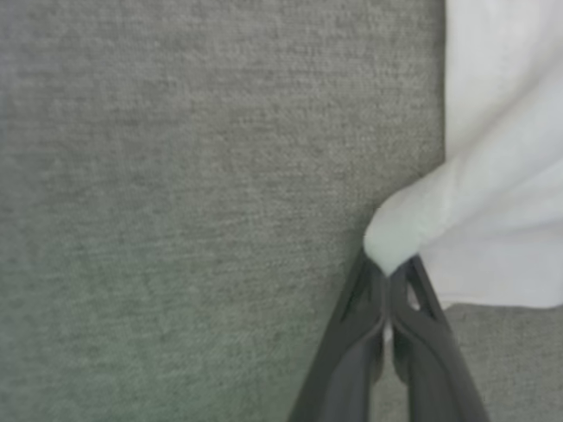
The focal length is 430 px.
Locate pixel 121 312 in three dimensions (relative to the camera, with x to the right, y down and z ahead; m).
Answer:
(-0.032, 0.021, 0.092)

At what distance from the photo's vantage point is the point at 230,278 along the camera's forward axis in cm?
9.2

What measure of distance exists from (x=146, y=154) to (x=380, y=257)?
0.050 metres

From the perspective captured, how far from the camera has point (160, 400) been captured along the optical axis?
9.6cm

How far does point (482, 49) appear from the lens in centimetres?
8.7

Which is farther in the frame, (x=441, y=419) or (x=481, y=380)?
(x=481, y=380)

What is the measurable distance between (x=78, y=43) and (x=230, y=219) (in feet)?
0.135

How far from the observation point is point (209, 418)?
0.098 metres

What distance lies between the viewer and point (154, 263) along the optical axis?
91 mm

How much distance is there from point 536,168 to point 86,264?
0.096 metres

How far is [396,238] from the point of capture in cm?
8.6

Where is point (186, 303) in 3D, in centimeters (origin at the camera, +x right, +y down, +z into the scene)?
(-1.9, 1.9, 9.2)

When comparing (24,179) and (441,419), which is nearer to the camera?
(441,419)

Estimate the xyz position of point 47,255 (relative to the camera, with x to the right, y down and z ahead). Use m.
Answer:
(-0.043, 0.009, 0.089)

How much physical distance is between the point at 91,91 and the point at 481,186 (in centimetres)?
7.8

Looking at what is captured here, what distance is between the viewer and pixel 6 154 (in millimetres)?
86

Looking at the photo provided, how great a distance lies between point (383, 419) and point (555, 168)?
2.99 inches

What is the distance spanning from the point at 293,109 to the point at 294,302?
0.137 ft

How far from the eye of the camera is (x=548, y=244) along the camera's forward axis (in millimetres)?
95

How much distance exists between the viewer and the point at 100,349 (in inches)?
3.65
